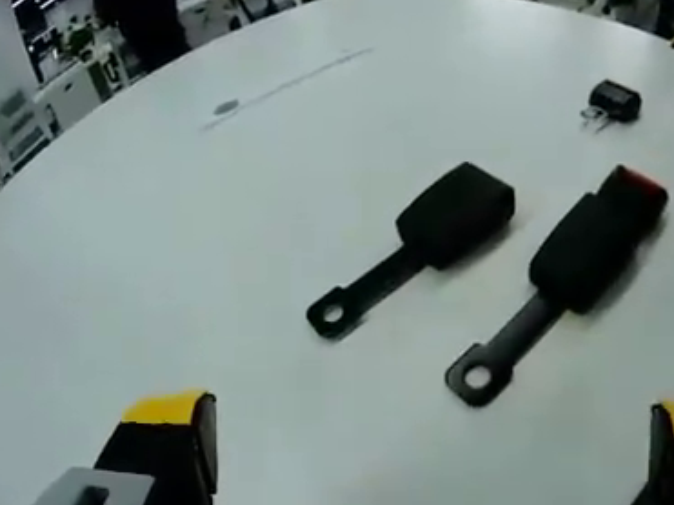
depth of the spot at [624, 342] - 17cm
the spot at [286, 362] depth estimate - 23cm
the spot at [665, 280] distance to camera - 18cm
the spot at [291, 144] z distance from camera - 38cm
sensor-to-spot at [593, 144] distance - 28cm
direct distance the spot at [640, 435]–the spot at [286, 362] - 20cm
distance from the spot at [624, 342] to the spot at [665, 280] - 6cm
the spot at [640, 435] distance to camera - 14cm
